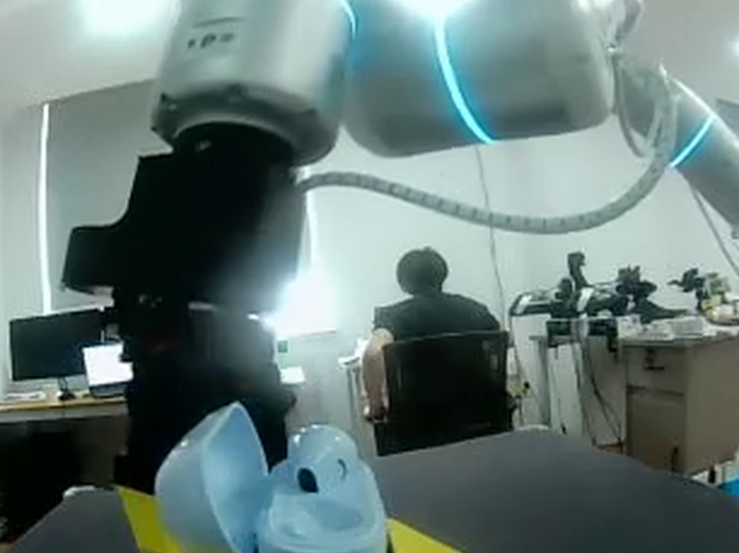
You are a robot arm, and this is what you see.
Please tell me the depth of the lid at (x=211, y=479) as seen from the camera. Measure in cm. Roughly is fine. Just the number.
9
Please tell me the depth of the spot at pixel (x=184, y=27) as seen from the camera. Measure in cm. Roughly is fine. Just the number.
21
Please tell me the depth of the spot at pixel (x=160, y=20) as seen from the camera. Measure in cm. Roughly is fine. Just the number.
208
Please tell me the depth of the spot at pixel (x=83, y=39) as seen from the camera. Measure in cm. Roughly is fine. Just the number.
202
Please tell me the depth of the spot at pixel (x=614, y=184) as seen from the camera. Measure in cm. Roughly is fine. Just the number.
299
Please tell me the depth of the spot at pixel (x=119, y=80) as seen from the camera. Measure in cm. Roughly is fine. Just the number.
252
